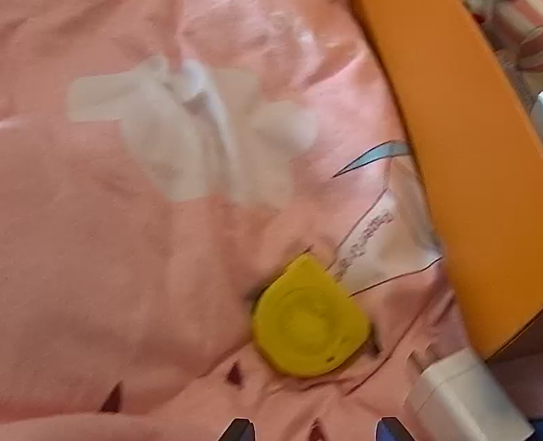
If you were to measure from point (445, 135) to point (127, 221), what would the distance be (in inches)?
6.12

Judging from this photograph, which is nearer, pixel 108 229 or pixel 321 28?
pixel 108 229

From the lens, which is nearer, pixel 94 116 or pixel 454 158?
pixel 454 158

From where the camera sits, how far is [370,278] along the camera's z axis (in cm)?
25.7

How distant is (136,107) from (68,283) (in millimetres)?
122

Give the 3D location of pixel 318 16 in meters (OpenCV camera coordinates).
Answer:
(0.028, -0.138, 0.324)

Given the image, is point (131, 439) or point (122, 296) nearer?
point (131, 439)

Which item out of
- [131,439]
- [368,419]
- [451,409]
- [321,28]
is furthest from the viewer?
[321,28]

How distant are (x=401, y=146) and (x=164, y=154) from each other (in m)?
0.131

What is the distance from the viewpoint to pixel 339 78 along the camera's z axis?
302 mm

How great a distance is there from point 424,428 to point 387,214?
113 millimetres

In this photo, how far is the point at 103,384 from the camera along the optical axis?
0.604 feet

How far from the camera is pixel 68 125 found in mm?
251

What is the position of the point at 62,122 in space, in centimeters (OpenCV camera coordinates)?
(-10.9, -5.5, 25.1)

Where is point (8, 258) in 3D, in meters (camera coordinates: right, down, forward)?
(-0.098, 0.010, 0.172)

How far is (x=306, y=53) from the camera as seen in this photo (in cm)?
30.5

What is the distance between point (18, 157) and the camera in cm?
20.7

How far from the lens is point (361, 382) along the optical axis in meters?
0.243

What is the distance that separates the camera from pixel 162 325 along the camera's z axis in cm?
21.3

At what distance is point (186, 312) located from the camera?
0.227 meters

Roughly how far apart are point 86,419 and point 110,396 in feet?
0.065

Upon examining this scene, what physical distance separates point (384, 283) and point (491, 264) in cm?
6.5

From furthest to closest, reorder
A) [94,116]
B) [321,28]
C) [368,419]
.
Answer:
1. [321,28]
2. [94,116]
3. [368,419]
